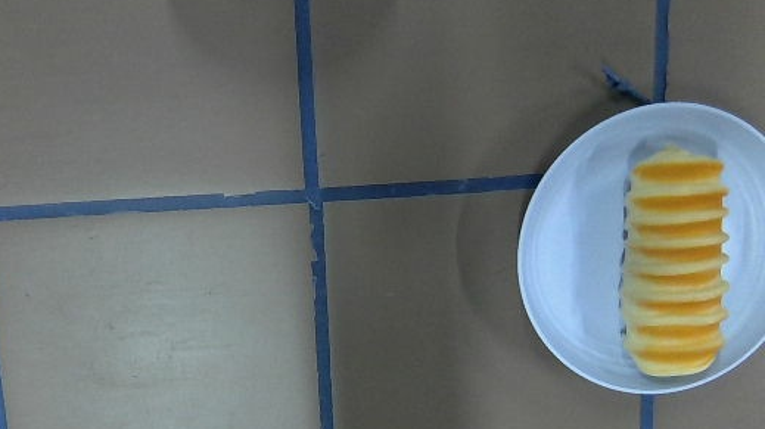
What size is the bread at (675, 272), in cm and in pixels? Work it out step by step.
Physical size ≈ 15.5 cm
Edges: (675, 146), (675, 376)
Size in pixels = 376 - 146 = 230 px
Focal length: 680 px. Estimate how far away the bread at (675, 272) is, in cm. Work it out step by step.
Distance from the camera = focal length · physical size / size in pixels = 680 · 15.5 / 230 = 45.8 cm
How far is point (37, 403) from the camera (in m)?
0.503
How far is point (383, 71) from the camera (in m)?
0.466
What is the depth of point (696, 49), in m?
0.468
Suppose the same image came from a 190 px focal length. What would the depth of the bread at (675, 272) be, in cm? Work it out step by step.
Distance from the camera = focal length · physical size / size in pixels = 190 · 15.5 / 230 = 12.8 cm
